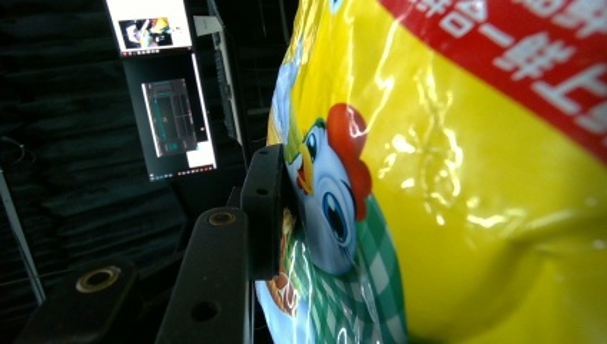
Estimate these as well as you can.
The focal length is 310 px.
Input: Point (367, 247) vs point (182, 215), which is nearer the lens?
(a) point (182, 215) (b) point (367, 247)
Output: b
Input: What's the range from the camera to the pouch seen at (443, 178)?
(a) 5.2 cm (b) 2.7 cm
Output: a
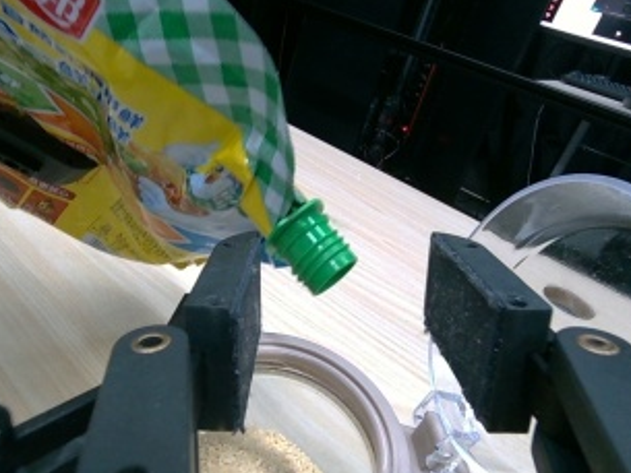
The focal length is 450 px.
Input: Point (524, 350) vs point (387, 65), which is nearer the lens?
(a) point (387, 65) (b) point (524, 350)
Output: b
Input: What's the range from the camera to point (375, 240)?
(a) 24.8 cm (b) 44.6 cm
Output: b
